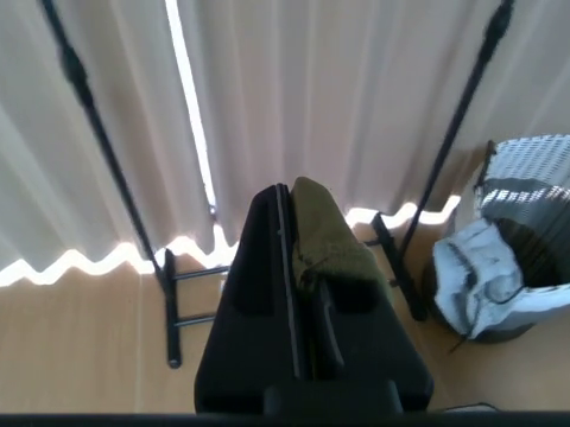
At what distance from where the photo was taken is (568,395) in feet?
3.548

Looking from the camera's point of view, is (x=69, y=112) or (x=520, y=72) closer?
(x=69, y=112)

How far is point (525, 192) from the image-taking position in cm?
118.9

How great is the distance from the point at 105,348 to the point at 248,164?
698 mm

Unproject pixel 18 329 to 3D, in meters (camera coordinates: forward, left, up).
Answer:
(1.168, 0.836, -0.363)

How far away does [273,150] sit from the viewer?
1.059 metres

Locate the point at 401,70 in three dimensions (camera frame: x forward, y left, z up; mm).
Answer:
(988, -288, 357)

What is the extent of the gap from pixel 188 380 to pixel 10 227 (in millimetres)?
693

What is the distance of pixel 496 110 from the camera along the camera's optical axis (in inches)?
44.42

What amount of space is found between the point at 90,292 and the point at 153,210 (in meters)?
0.364

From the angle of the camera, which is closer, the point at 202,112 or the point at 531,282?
the point at 202,112

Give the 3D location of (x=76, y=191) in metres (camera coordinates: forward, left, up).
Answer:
(1.047, 0.579, 0.062)

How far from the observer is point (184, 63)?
2.660 ft

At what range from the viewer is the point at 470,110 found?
43.58 inches

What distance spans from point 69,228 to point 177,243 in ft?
1.129

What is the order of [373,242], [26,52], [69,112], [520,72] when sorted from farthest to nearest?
[373,242]
[520,72]
[69,112]
[26,52]

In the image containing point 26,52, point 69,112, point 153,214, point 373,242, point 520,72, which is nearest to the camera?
point 26,52

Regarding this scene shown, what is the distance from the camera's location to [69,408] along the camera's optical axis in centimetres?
101.8

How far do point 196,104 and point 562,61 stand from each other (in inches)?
36.72

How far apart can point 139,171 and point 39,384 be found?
0.677 m

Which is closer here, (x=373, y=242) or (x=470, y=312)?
(x=470, y=312)

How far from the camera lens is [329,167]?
3.853 ft

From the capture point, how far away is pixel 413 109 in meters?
1.075
